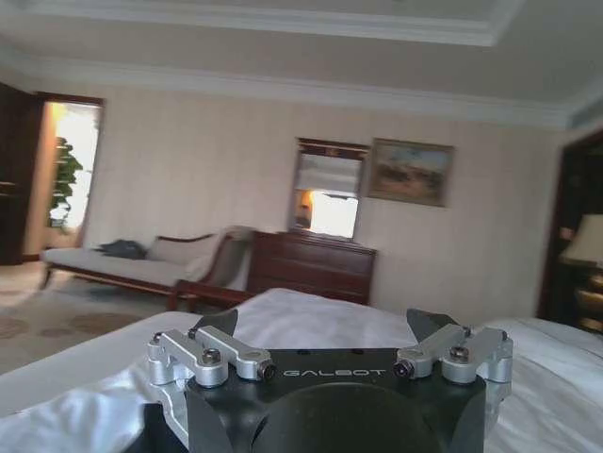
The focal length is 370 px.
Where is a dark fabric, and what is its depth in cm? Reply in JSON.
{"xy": [122, 249], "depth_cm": 362.2}
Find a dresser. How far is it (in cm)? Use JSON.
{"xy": [330, 268], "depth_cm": 321.0}
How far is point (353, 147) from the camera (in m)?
3.559
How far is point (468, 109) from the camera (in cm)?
347.8
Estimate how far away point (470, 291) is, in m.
3.432
